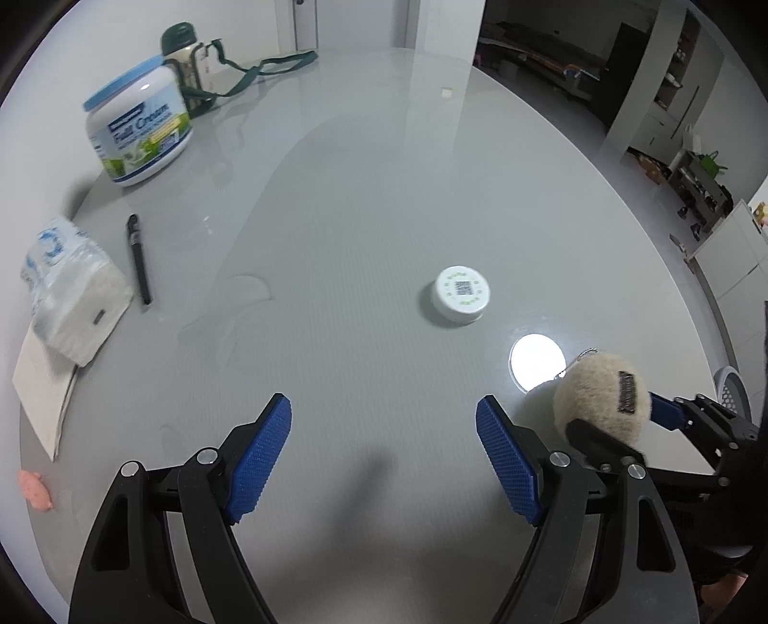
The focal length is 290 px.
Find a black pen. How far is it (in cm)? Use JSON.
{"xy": [137, 241], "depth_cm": 20.5}
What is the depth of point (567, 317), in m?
0.202
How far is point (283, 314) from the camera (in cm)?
19.1
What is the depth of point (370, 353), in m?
0.182
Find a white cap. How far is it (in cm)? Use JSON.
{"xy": [460, 291], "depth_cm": 18.9}
